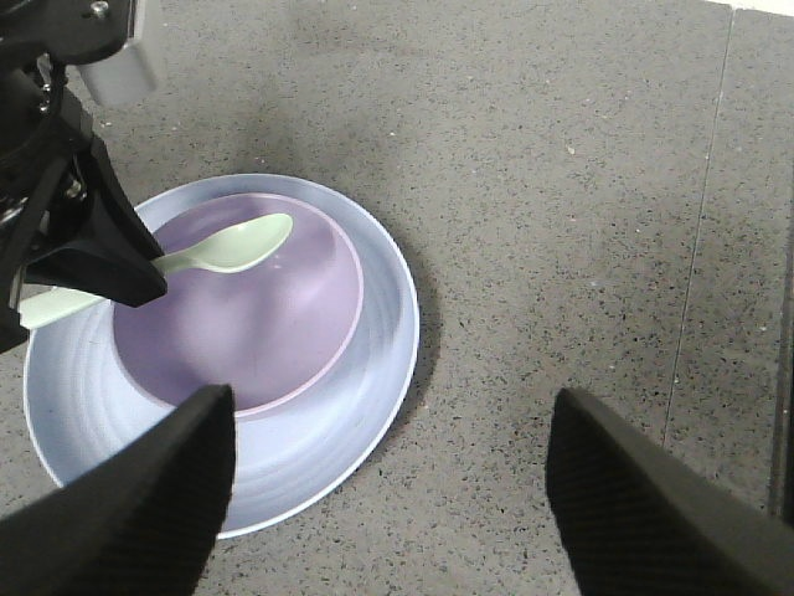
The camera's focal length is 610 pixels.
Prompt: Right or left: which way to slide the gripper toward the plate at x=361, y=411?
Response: Left

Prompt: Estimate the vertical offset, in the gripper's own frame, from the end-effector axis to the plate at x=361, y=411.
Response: Down 11.8 cm

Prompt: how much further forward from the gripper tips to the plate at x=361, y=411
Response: 18.7 cm

